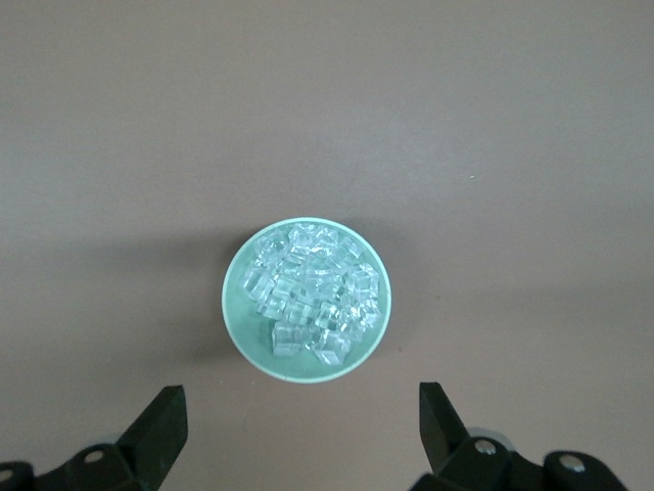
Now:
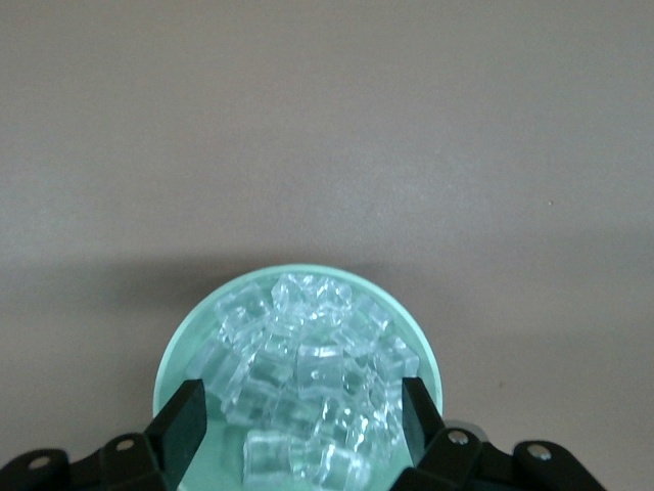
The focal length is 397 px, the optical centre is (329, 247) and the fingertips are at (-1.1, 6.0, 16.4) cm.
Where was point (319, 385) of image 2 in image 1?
[318, 294]
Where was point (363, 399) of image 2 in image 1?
[346, 302]
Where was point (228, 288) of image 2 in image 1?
[261, 233]
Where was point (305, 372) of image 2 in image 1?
[309, 286]
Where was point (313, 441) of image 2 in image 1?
[315, 328]
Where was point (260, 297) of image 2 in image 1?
[281, 238]
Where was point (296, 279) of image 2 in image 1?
[304, 227]
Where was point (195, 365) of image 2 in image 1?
[242, 282]
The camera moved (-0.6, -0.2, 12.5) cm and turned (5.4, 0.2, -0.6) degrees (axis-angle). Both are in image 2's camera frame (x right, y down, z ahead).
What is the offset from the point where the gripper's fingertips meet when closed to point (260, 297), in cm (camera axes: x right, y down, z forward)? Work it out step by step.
Same point in image 1: (281, 238)
Lens distortion: small
Without the rotation = (281, 238) rotated by (-5.4, -0.2, 0.6) degrees = (279, 275)
Shift in y = 275 - 297 = -22 px
Pixels from centre = 275 - 247 = 28 px
Depth = (focal length · move down - pixels from centre · move ahead) / shift = (397 · (-0.2) - 28 · 12.5) / (-22) = (-79.4 - 350) / (-22) = -429.4 / (-22) = 19.5 cm
Right of the camera = (x - centre x) · depth / focal length = (260 - 329) · 19.5 / 397 = -3.4 cm
Down from the camera = (y - centre y) · depth / focal length = (297 - 247) · 19.5 / 397 = 2.5 cm
Offset = (right, down, depth) - fingertips = (-3.4, 2.5, 19.5) - (-1.1, 6.0, 16.4) = (-2.3, -3.5, 3.1) cm
Between the fingers? no
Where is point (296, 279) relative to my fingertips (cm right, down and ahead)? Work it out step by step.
Same point in image 1: (304, 227)
Lens distortion: small
Without the rotation = (304, 227) rotated by (-5.4, -0.2, 0.6) degrees = (303, 264)
Shift in y = 264 - 279 = -15 px
Pixels from centre = 264 - 247 = 17 px
Depth = (focal length · move down - pixels from centre · move ahead) / shift = (397 · (-0.2) - 17 · 12.5) / (-15) = (-79.4 - 212.5) / (-15) = -291.9 / (-15) = 19.5 cm
Right of the camera = (x - centre x) · depth / focal length = (296 - 329) · 19.5 / 397 = -1.6 cm
Down from the camera = (y - centre y) · depth / focal length = (279 - 247) · 19.5 / 397 = 1.6 cm
Offset = (right, down, depth) - fingertips = (-1.6, 1.6, 19.5) - (-1.1, 6.0, 16.4) = (-0.5, -4.4, 3.1) cm
Between the fingers? no
